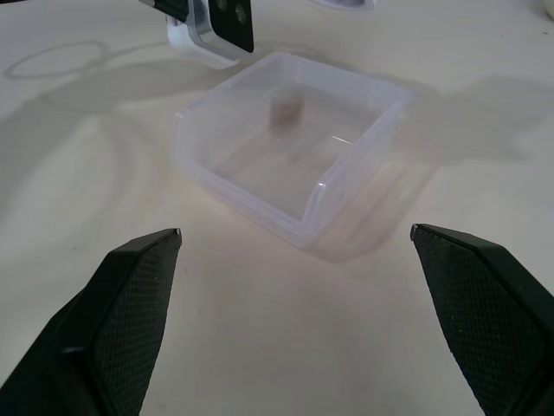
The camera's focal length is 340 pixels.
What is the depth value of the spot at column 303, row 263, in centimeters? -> ~17.6 cm
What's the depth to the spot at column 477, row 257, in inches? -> ~2.9 in
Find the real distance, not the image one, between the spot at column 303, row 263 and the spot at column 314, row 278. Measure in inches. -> ~0.4 in
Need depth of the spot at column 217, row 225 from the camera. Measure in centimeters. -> ~19.7 cm
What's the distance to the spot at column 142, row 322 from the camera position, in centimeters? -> ~7.3 cm
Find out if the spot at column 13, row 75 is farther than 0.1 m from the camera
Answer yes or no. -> yes
